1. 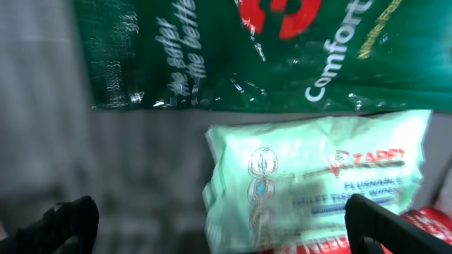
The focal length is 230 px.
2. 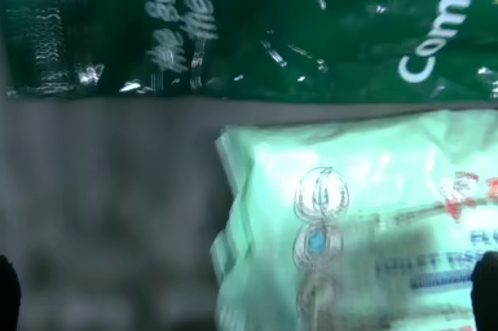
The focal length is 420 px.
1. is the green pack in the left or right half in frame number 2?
right
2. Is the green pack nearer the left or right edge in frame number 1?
right
